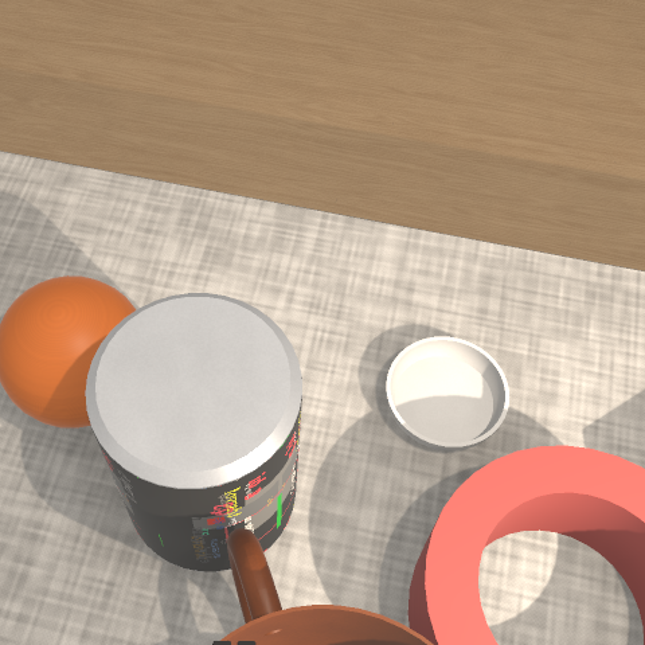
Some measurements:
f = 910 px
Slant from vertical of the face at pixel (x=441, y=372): 90°
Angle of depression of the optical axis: 60°
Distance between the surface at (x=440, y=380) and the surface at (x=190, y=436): 0.167 m
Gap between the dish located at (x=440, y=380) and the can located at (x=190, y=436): 0.050 m
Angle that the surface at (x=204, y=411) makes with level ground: 0°
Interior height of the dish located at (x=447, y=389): 0.010 m
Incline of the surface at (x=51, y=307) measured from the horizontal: 8°
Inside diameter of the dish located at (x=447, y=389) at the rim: 0.051 m
